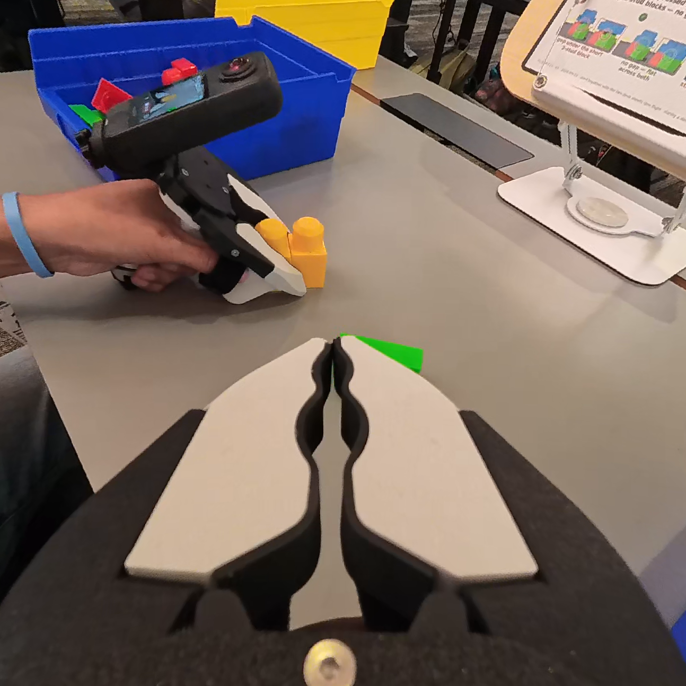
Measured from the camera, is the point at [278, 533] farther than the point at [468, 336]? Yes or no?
No
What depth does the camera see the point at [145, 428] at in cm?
That's 28 cm.
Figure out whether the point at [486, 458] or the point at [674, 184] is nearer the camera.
The point at [486, 458] is the nearer one.
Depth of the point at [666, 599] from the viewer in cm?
Around 25 cm.
